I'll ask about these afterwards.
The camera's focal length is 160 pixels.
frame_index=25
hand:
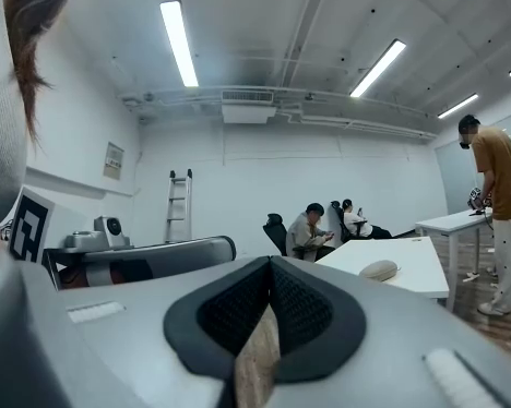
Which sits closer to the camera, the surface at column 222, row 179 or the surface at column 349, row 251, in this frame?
The surface at column 349, row 251.
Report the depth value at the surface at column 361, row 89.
About 1.83 m.
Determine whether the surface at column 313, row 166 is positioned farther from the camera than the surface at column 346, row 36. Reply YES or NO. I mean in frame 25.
YES.
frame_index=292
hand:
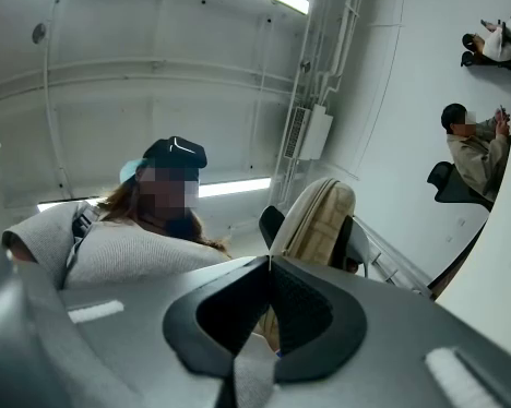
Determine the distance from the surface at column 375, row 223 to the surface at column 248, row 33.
About 3.53 m.
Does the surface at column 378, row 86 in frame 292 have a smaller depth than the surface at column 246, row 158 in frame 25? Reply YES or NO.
YES.
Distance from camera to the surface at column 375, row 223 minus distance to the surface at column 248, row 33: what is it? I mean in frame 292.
About 0.60 m.
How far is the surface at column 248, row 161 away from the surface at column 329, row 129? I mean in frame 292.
About 1.52 m.
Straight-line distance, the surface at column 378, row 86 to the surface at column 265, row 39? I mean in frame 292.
About 1.87 m.
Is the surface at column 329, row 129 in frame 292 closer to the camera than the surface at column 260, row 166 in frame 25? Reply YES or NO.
YES.
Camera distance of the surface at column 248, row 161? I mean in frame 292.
About 2.85 m.
